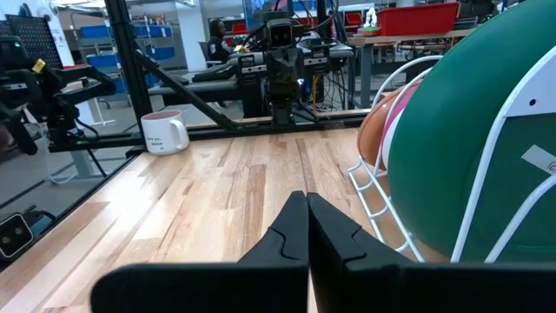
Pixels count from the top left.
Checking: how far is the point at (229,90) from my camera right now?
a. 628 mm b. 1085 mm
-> b.
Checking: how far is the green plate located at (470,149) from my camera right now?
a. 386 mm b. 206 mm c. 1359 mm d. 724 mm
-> b.
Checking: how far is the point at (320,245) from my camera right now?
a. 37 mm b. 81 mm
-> b.
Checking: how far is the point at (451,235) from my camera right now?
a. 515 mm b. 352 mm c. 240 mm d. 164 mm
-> c.
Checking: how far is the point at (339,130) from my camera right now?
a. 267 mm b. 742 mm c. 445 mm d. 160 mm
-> b.
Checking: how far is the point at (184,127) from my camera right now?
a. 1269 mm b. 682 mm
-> b.
